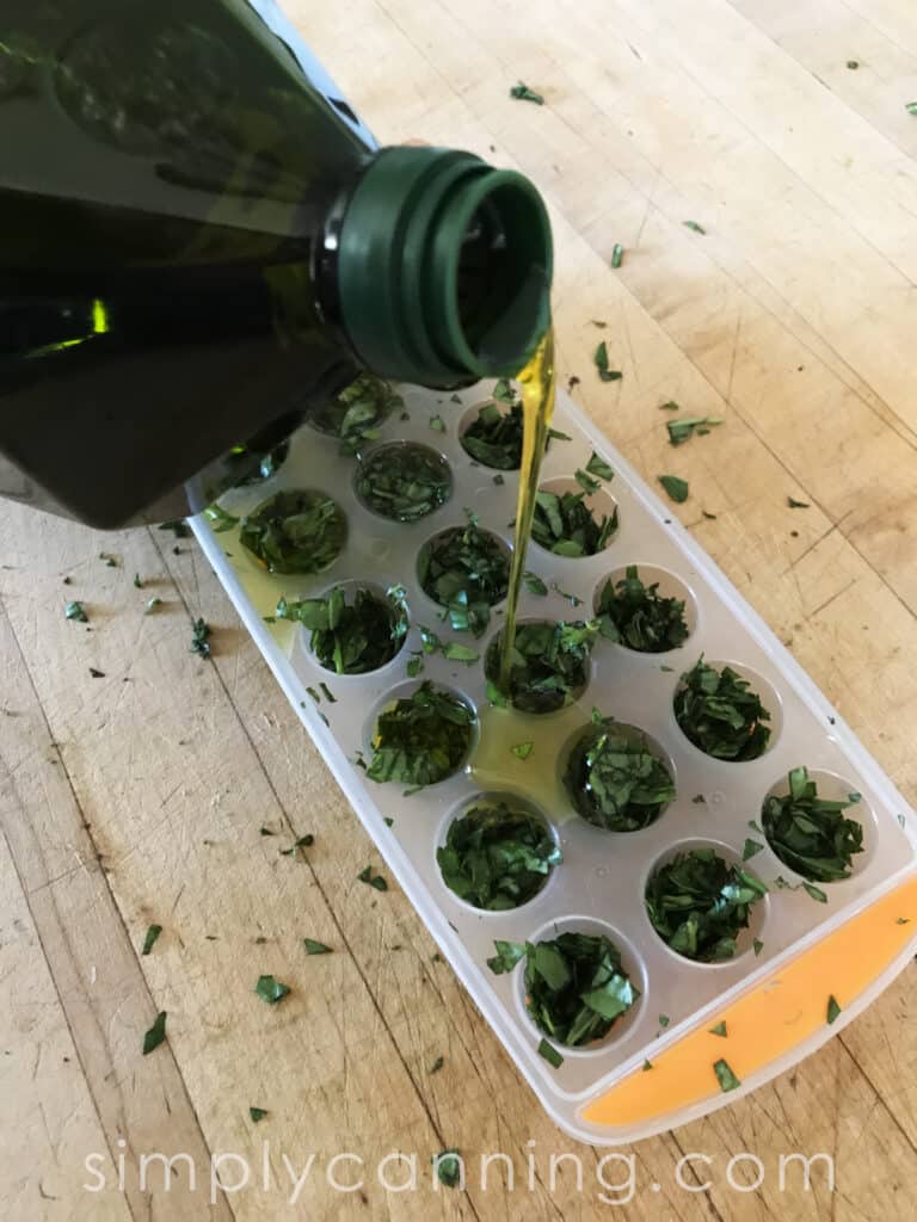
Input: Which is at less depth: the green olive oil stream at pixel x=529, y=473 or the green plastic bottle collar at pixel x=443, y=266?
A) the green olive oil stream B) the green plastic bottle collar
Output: B
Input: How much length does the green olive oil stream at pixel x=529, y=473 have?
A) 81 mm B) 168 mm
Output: A
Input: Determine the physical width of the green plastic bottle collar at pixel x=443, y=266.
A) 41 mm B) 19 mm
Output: A
